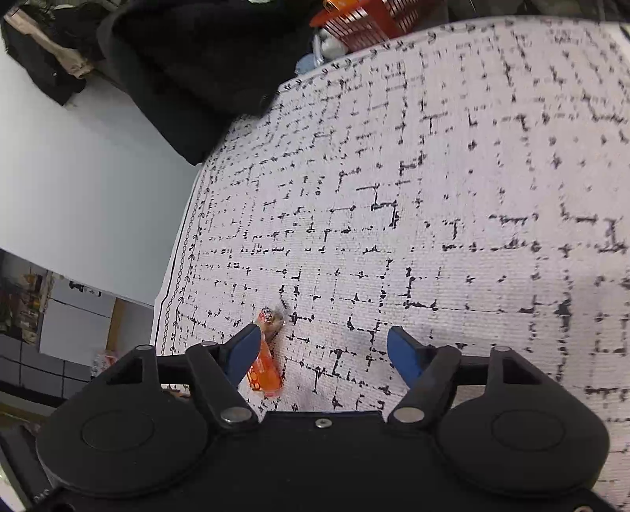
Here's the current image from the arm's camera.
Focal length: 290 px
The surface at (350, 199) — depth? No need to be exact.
Looks like 0.26 m.

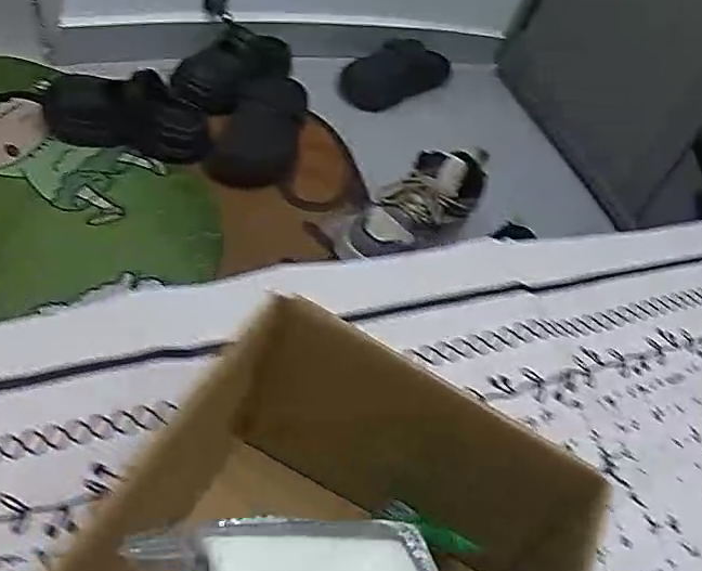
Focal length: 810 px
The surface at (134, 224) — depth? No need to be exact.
Looks like 1.06 m.

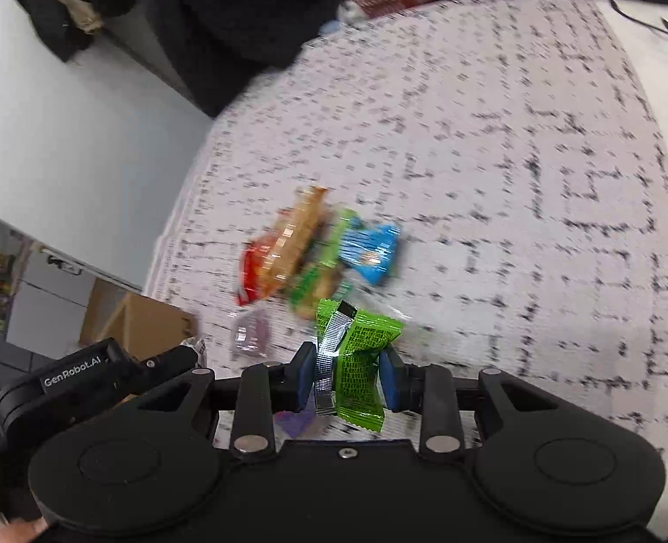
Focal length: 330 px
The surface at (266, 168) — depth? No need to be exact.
Looks like 0.40 m.

